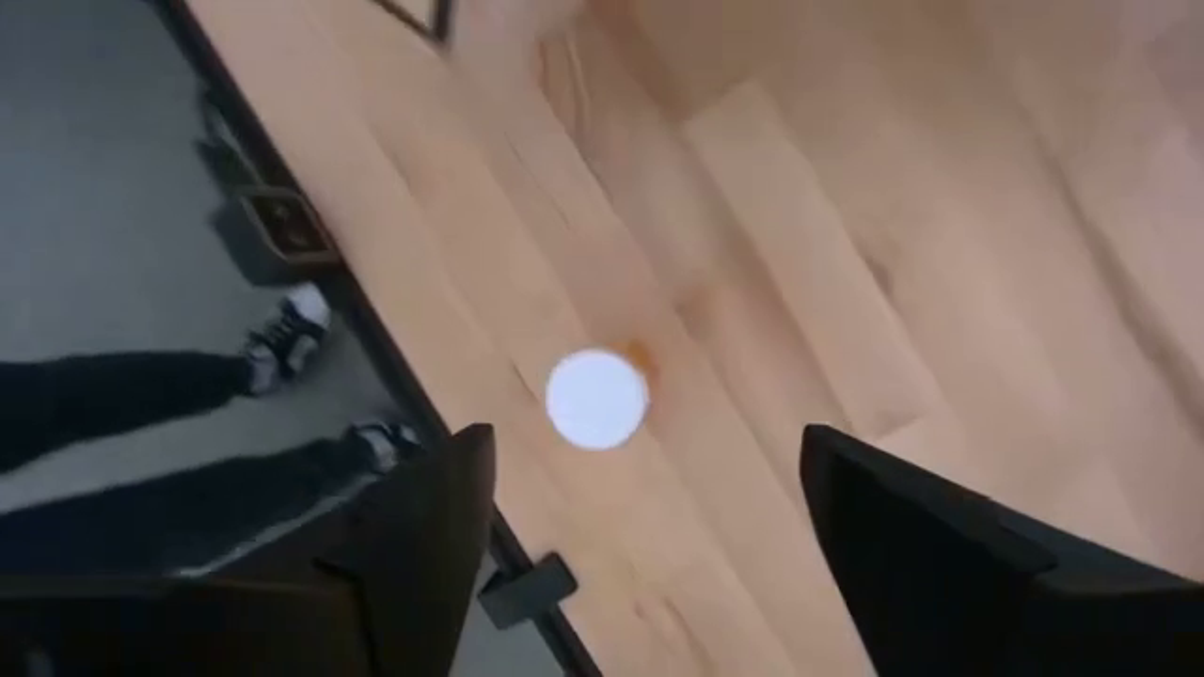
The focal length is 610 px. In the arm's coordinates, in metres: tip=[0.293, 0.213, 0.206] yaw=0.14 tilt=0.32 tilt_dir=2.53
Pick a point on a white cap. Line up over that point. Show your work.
White cap: at (595, 382)
Where the gripper would land: (718, 320)
Gap right in the image ~ -0.048 m
Gap up in the image ~ -0.021 m
Image right, in the arm's axes = (cos(yaw), sin(yaw)) = (cos(0.14), sin(0.14)) = (0.990, 0.140)
Image up, in the arm's axes = (-sin(yaw), cos(yaw)) = (-0.140, 0.990)
Move = gap right * image right + gap up * image up = -0.048 * (0.990, 0.140) + (-0.021) * (-0.140, 0.990) = (-0.045, -0.028) m
Target = tip + move = (0.293, 0.213) + (-0.045, -0.028) = (0.248, 0.185) m
Distance to move = sqrt((-0.045)**2 + (-0.028)**2) = 0.053 m
Already lined up (within 0.02 m)? 0.053 >= 0.02, so no
